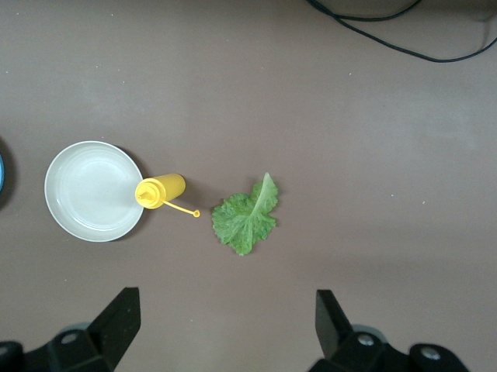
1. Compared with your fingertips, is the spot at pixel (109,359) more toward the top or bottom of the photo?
bottom
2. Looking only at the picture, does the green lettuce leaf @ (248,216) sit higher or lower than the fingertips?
higher
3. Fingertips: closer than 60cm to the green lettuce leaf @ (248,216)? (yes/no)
yes
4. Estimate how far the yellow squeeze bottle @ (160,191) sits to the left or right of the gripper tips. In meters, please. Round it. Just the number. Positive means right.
-0.12
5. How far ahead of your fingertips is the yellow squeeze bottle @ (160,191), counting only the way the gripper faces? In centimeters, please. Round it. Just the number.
30
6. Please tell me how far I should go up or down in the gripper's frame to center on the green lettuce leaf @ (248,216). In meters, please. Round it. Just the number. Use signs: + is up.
-0.05
